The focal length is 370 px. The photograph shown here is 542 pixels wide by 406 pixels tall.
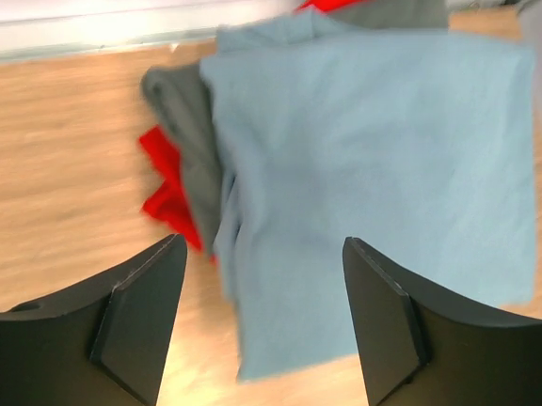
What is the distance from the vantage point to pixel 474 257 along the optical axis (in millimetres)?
274

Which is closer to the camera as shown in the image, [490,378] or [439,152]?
[490,378]

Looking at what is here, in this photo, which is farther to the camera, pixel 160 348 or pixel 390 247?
pixel 390 247

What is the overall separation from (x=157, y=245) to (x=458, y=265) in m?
0.228

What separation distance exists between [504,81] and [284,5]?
0.188 metres

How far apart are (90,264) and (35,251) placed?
0.131 ft

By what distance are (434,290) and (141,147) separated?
0.736 ft

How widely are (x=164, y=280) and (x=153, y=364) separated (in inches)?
1.01

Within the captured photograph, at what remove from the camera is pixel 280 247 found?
0.227m

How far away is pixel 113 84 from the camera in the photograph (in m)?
0.284

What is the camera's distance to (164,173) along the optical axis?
263mm

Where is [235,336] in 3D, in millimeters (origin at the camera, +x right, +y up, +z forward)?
(-28, -106, 291)

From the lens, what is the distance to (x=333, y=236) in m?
0.246

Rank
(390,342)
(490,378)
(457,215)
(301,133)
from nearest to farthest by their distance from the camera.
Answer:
1. (490,378)
2. (390,342)
3. (301,133)
4. (457,215)

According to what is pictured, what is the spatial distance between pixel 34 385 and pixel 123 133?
251 mm

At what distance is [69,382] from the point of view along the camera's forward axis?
0.066m

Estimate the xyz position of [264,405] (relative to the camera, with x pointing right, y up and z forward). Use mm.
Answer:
(-5, -162, 292)

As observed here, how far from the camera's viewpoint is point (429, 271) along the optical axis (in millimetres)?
263

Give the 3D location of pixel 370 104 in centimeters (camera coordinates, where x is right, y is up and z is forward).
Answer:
(7.0, 7.0, 26.0)

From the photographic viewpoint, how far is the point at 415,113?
0.269 m

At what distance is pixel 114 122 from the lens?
11.12 inches

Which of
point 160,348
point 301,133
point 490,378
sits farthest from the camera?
point 301,133

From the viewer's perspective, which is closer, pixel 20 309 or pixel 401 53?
pixel 20 309
